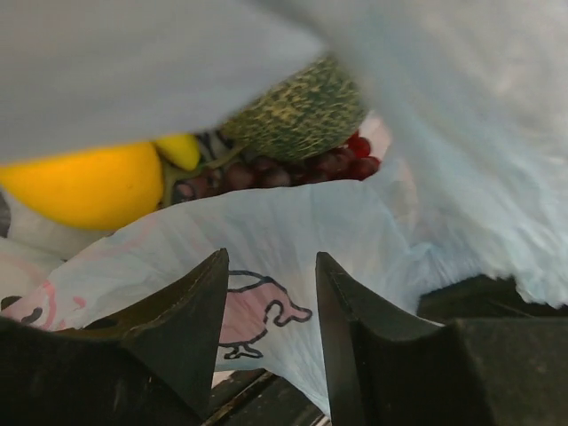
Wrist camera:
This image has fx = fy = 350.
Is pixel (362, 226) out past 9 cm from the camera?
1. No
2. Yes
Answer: 2
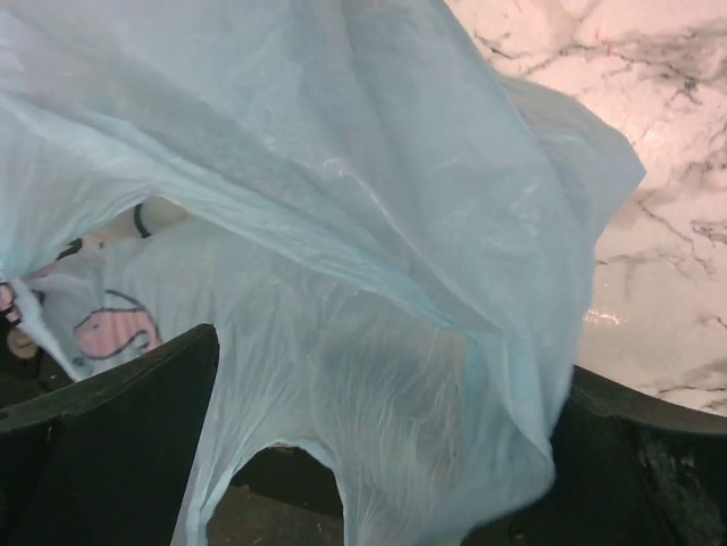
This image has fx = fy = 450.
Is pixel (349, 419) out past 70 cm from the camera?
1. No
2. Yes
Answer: 1
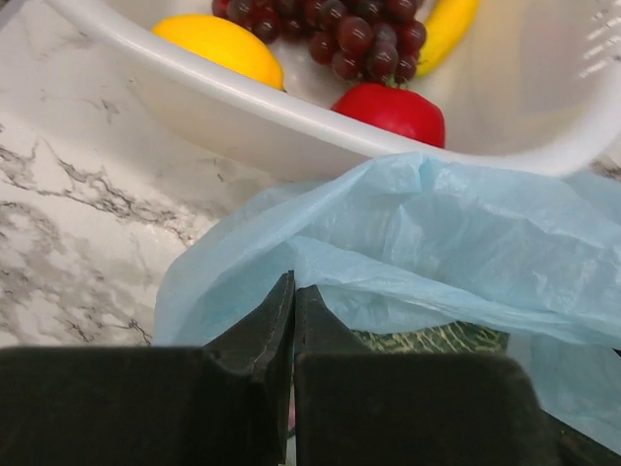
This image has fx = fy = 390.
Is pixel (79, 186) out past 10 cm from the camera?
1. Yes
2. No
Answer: 1
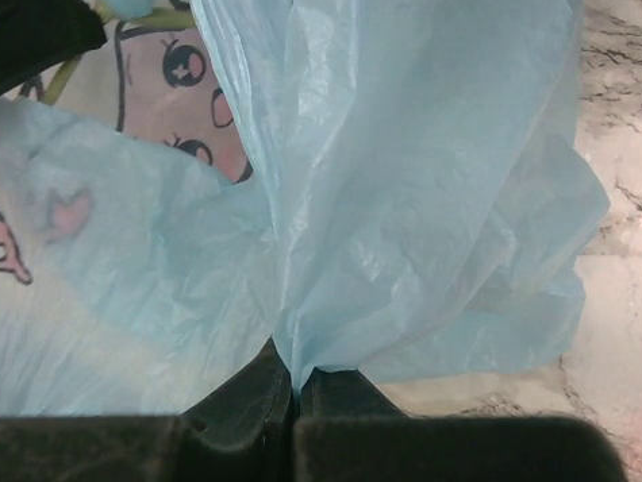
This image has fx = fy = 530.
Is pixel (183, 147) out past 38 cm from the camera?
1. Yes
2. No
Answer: 2
